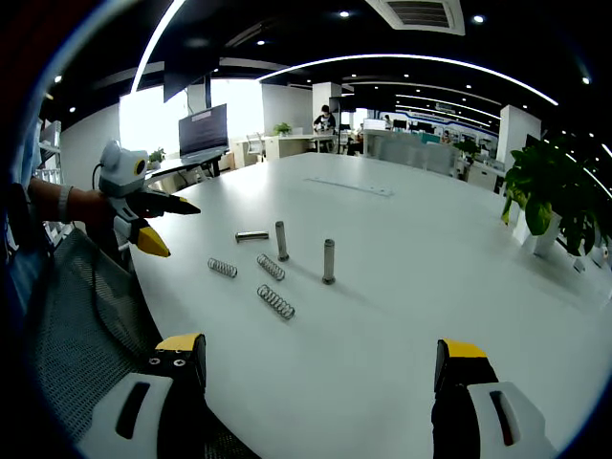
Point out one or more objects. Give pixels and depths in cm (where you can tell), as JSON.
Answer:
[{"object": "grey mesh chair", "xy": [86, 316]}, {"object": "spring", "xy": [274, 300], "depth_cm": 21.8}]

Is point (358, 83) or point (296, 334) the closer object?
point (296, 334)

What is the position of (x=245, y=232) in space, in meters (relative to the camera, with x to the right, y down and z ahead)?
(-0.124, -0.020, 0.342)

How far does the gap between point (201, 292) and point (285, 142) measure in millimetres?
3892

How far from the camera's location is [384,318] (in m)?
0.202

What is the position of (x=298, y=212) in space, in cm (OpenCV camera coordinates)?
(-3.6, -6.8, 43.3)

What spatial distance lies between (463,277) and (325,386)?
0.814 ft

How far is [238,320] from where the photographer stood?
0.660ft

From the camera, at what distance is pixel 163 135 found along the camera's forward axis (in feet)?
8.708

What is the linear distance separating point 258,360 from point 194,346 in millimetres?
99

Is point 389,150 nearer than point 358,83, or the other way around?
point 389,150

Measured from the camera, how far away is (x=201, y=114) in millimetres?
774

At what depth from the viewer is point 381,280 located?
0.253 metres

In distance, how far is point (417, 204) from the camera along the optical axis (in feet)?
1.584

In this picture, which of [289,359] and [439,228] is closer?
[289,359]

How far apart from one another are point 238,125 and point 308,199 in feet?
15.166

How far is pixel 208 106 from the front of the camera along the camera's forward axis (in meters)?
0.786

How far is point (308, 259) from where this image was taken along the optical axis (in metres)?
0.295
